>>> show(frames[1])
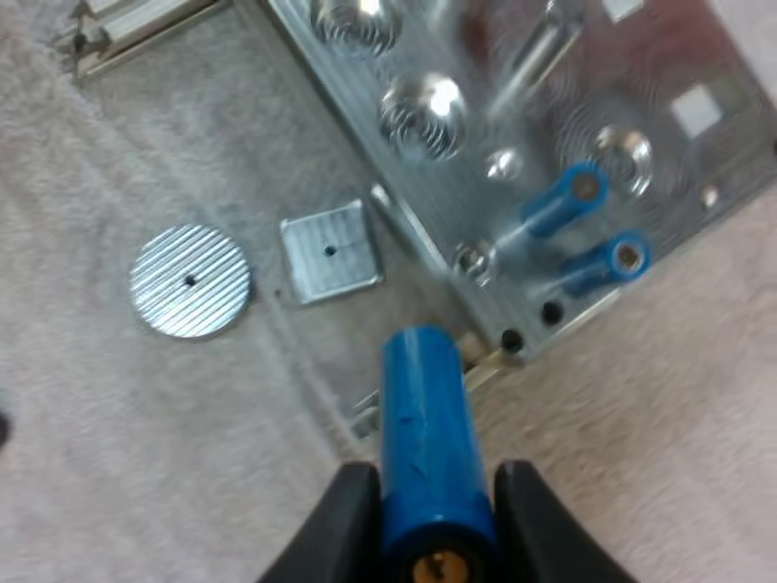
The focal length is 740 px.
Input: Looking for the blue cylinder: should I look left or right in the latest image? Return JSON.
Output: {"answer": "right"}
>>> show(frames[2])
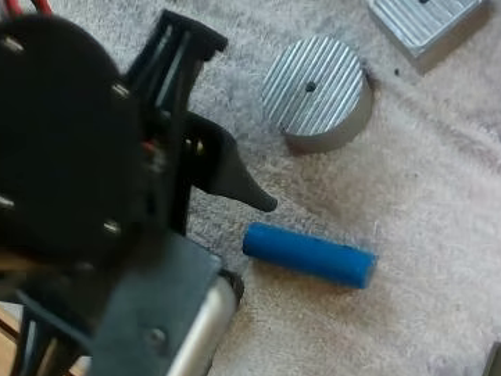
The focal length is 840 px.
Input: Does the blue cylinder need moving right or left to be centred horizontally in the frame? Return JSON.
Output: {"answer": "left"}
